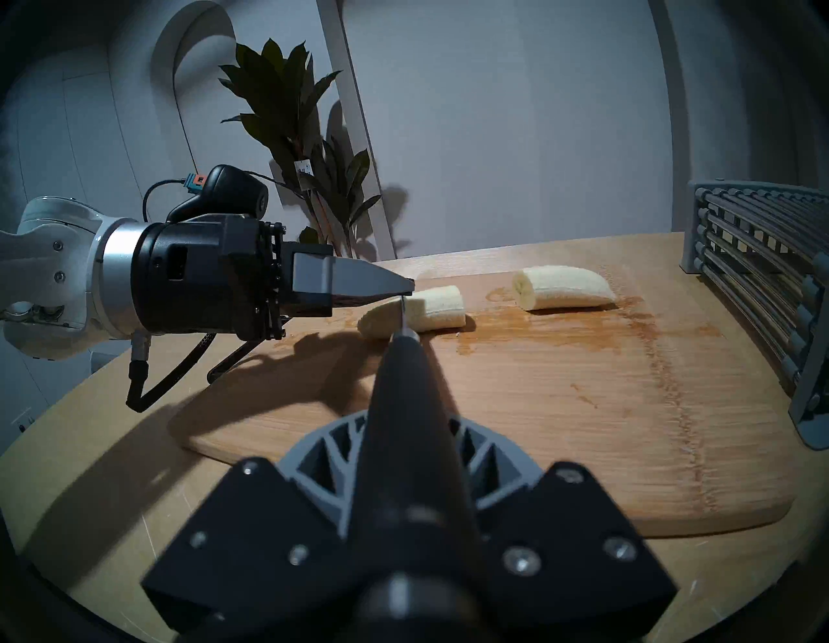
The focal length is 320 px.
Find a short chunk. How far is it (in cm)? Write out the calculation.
Position in the image: (437, 307)
Edges: (359, 321), (464, 305)
Size in pixels = sqrt((464 - 359)**2 + (321 - 305)**2) = 106 px
Physical size ~ 8.6 cm
Distance from the camera = focal length * physical size / size in pixels = 320 * 8.6 / 106 = 26.0 cm
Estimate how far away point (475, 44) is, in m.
1.173
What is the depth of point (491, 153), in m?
1.379
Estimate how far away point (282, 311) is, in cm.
20.3
